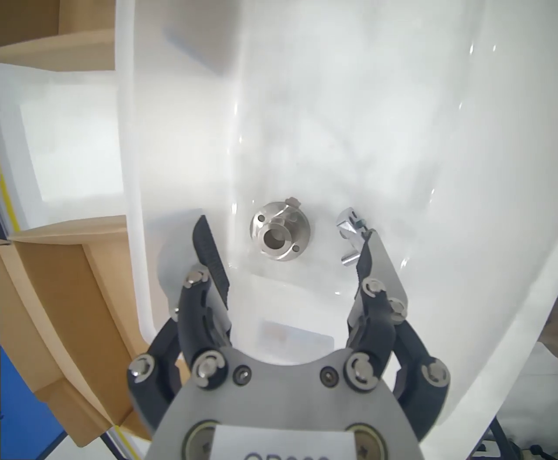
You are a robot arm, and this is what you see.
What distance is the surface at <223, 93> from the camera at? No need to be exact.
about 17 cm
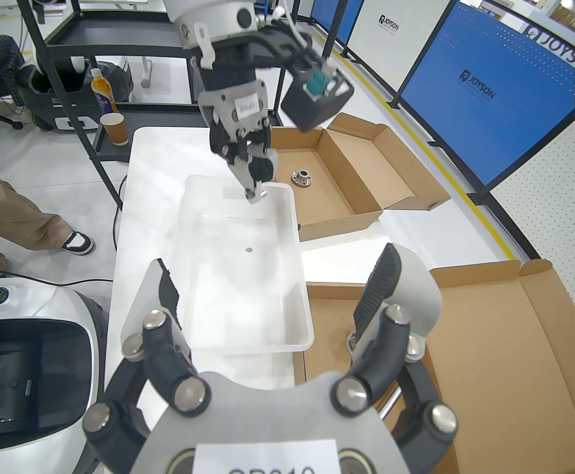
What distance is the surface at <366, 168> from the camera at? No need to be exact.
about 56 cm
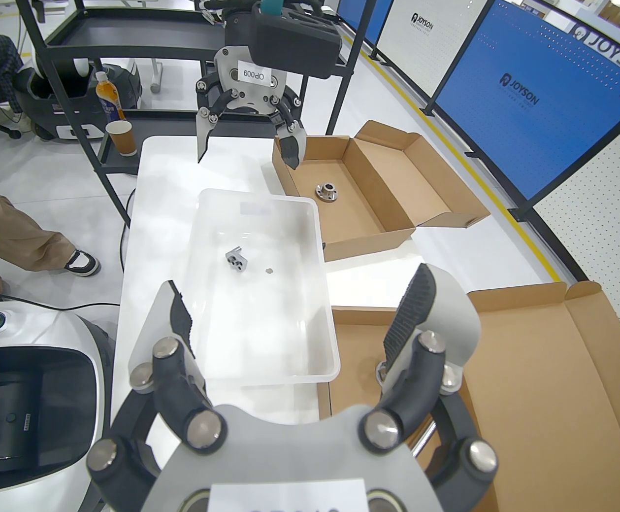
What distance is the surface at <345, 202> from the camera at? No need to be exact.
about 56 cm
